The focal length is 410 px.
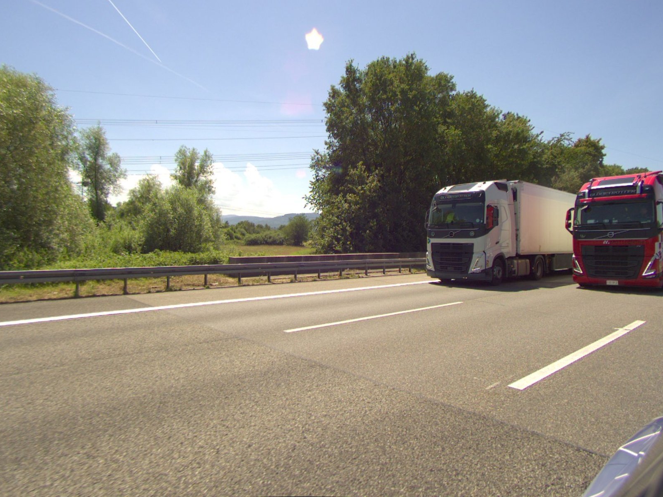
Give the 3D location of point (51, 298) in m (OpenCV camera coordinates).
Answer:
(-7.26, 1.25, 10.19)

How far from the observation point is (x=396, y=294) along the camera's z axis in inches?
476

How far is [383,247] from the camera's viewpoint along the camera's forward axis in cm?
2802

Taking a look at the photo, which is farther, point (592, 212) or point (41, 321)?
point (592, 212)

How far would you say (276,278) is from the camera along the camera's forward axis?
16100mm

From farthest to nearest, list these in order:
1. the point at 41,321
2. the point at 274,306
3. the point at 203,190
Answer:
the point at 203,190
the point at 274,306
the point at 41,321

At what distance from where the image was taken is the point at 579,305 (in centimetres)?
1014

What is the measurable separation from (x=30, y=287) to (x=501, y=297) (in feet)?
44.1

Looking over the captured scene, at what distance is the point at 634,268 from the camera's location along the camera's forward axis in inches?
558

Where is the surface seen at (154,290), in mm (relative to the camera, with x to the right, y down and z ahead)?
(-5390, 1238, 12193)

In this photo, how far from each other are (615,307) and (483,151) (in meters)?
25.5

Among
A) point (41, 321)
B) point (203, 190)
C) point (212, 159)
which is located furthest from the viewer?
point (212, 159)

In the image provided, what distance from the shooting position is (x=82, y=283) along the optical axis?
12.5 m

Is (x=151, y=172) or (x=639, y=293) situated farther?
(x=151, y=172)

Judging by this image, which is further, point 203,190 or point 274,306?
point 203,190

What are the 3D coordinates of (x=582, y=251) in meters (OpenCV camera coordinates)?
(8.87, 0.10, 15.26)

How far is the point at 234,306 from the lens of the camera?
31.6 ft

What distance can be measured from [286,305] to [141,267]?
5221mm

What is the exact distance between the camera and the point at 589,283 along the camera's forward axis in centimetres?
1602

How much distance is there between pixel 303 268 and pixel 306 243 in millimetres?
11307

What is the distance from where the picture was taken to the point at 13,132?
526 inches

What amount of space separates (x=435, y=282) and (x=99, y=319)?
11956mm

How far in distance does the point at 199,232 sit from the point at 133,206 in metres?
27.5
